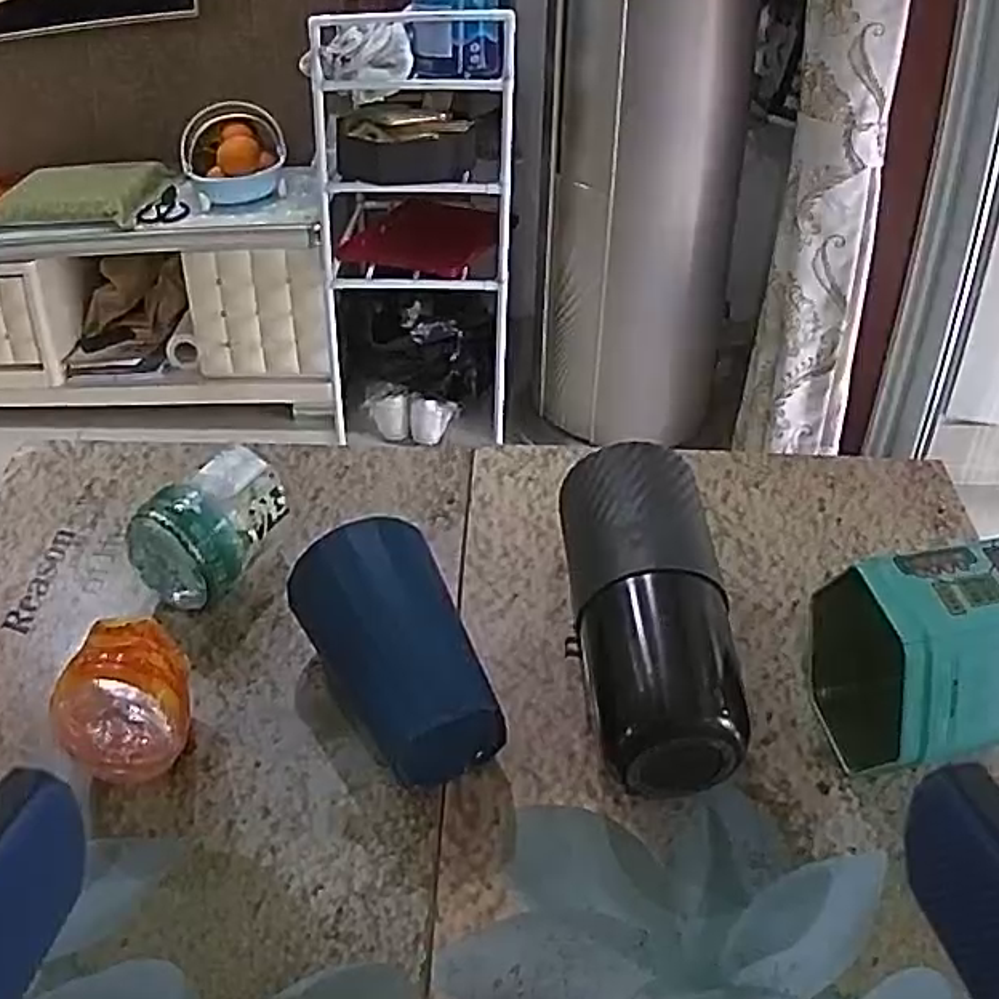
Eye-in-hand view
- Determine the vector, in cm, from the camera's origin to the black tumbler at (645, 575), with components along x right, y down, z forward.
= (6.5, 3.7, 43.9)
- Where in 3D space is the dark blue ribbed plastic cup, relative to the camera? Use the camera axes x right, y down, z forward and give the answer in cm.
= (-5.8, 4.7, 43.3)
